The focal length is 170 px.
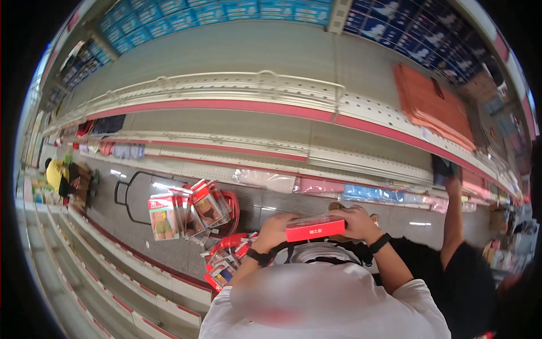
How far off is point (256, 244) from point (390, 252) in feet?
1.201

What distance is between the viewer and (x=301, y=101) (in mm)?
295

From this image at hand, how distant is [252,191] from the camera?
1.474m

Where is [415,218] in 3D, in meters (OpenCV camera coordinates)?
(1.667, 0.480, 1.630)

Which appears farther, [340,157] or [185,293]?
[185,293]

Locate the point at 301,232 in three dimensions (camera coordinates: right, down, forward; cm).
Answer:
(4.7, 11.7, 36.9)

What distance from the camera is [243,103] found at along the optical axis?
307 millimetres

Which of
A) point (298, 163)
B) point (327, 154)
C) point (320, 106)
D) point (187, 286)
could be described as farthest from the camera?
point (187, 286)

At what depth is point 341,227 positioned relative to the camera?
360mm

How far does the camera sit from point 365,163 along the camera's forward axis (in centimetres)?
63.0

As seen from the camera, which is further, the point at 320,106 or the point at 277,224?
the point at 277,224

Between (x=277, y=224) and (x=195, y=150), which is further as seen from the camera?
(x=195, y=150)

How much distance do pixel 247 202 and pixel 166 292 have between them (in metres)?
1.166

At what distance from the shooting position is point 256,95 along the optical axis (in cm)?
29.5

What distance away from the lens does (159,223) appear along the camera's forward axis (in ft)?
2.059

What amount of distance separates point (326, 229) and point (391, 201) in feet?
4.119

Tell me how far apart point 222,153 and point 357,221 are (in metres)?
0.789

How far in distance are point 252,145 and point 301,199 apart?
3.057 feet

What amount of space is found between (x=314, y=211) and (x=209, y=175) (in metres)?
0.933

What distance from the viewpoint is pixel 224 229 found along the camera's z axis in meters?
1.060

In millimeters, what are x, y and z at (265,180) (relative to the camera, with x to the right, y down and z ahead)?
(-97, 11, 1170)

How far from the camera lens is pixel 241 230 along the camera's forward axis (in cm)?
138.8

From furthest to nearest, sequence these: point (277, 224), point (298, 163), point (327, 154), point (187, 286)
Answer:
1. point (187, 286)
2. point (298, 163)
3. point (327, 154)
4. point (277, 224)
